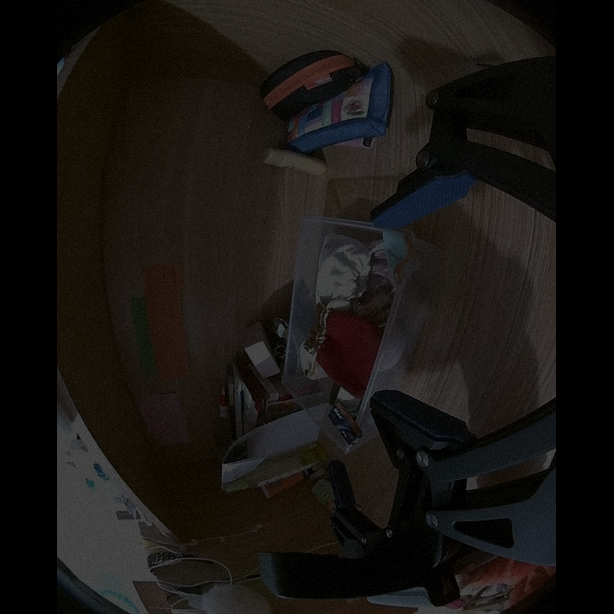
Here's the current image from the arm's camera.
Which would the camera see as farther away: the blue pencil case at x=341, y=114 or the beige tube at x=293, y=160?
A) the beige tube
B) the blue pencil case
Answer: A)
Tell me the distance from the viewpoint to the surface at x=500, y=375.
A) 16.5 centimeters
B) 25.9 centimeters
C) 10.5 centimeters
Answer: A)
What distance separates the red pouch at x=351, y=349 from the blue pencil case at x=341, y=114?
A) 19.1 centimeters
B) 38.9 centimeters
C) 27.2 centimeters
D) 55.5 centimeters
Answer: C)
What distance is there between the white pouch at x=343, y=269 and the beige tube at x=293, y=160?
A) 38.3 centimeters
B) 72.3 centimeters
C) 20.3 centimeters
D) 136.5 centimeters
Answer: C)
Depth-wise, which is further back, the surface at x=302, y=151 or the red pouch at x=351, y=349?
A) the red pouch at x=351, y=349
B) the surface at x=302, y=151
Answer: B)
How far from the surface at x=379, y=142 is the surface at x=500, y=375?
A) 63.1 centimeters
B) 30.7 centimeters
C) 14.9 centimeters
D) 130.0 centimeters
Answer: B)
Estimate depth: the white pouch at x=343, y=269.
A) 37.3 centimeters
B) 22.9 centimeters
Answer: B)
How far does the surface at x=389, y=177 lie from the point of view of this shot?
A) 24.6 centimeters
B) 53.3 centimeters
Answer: A)
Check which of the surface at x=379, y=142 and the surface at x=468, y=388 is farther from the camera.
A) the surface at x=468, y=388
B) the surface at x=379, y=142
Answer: B)
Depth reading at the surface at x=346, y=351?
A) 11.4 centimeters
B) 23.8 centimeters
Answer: B)
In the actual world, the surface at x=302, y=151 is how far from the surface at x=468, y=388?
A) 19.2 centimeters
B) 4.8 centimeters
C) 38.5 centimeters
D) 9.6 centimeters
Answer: C)
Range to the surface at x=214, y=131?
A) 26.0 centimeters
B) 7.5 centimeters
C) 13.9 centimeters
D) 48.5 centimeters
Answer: A)
